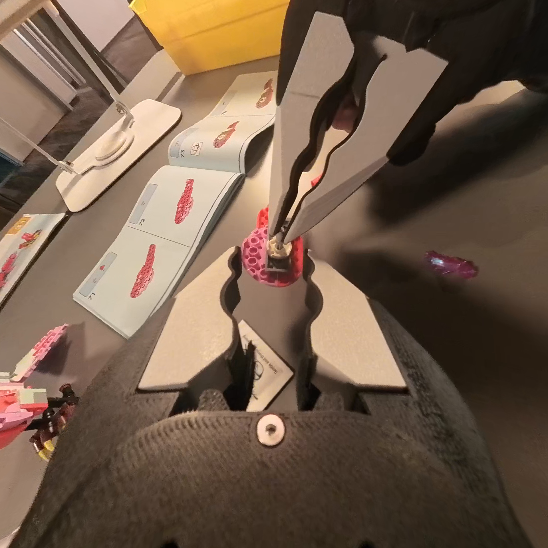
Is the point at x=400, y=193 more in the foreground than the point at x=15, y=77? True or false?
true
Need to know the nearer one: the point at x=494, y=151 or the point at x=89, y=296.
the point at x=494, y=151
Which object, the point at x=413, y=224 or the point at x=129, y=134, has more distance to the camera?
the point at x=129, y=134
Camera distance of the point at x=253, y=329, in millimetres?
170 millimeters
